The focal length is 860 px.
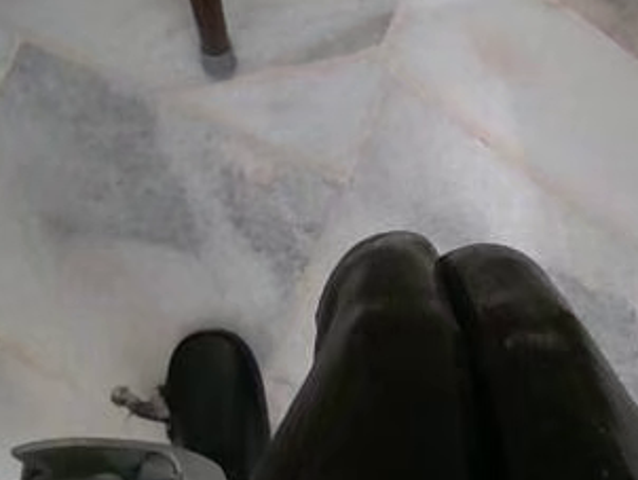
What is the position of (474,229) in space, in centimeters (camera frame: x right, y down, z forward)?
(12.0, -0.9, 65.5)

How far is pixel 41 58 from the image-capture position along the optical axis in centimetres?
66.6

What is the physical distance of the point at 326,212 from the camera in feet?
2.158

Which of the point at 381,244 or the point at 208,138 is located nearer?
the point at 381,244

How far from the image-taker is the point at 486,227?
0.655 metres

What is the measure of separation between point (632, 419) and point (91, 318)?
24.70 inches

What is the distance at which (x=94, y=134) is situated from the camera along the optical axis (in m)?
0.663

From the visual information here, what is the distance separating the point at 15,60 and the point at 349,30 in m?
0.257

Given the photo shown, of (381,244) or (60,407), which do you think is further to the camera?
(60,407)

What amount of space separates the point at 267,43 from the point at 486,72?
0.173 meters

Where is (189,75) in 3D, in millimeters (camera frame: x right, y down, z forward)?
(-100, -128, 662)

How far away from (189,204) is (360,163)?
13.5 cm

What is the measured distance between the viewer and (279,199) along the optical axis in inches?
25.93

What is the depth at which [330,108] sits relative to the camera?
65.9 cm

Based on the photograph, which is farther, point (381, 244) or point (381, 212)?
point (381, 212)

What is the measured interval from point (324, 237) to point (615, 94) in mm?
257

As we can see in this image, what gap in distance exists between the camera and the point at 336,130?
0.659m

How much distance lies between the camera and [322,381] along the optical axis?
0.070 metres

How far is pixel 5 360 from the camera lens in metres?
0.661

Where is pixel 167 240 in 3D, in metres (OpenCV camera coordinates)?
(-0.115, -0.001, 0.660)

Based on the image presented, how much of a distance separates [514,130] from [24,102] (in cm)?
37.8
